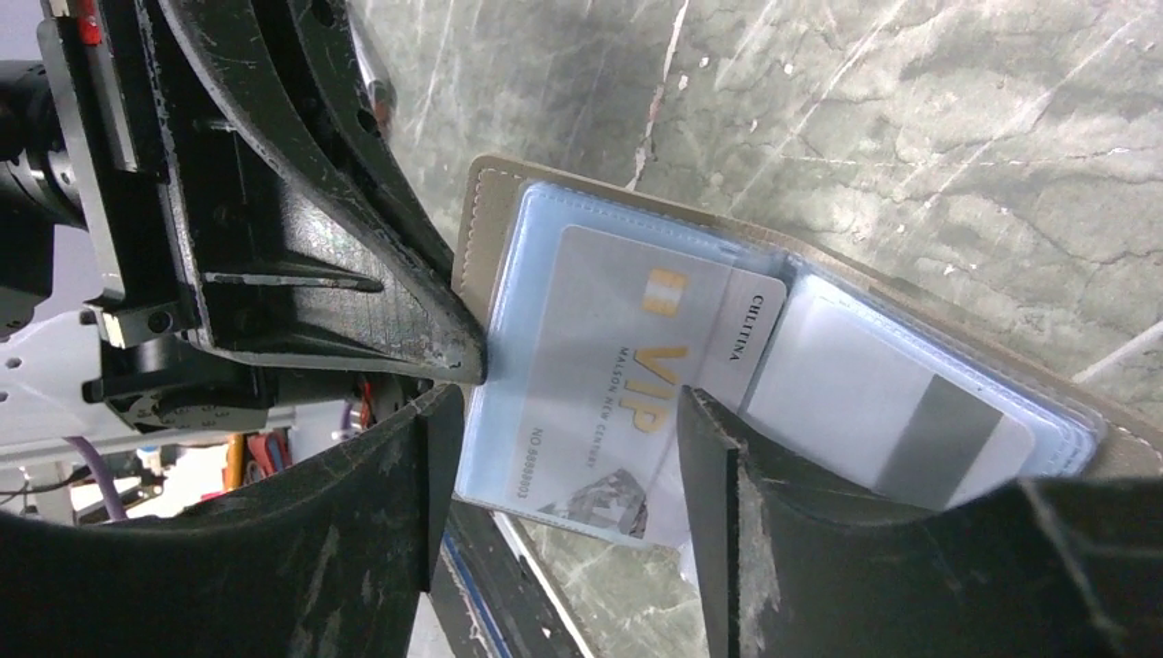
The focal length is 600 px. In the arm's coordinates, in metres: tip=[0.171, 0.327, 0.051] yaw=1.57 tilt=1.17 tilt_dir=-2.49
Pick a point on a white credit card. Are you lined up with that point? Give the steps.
White credit card: at (660, 315)
Spot straight below the gripper: (586, 398)
Offset right in the picture ~ 0.018 m
Offset up in the picture ~ 0.022 m
Picture right, in the arm's axes = (cos(yaw), sin(yaw)) = (cos(1.57), sin(1.57)) = (0.001, 1.000)
Picture up, in the arm's axes = (-sin(yaw), cos(yaw)) = (-1.000, 0.001)
Move = offset right * picture right + offset up * picture up = 0.018 * (0.001, 1.000) + 0.022 * (-1.000, 0.001) = (-0.022, 0.018) m
Target = tip + move = (0.171, 0.327) + (-0.022, 0.018) = (0.149, 0.345) m
Length of the move = sqrt((-0.022)**2 + 0.018**2) = 0.028 m
Lined up (within 0.02 m)? 0.028 >= 0.02, so no
